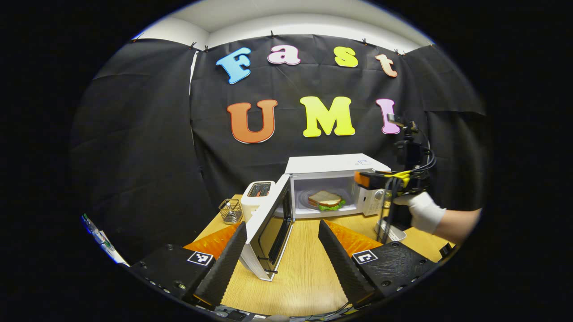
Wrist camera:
farther from camera (the spot at pixel (166, 159) vs the spot at pixel (363, 140)):
spot at pixel (363, 140)
the spot at pixel (301, 100) range from camera (mm):
793
the spot at pixel (385, 139) distance to camera (mm):
783
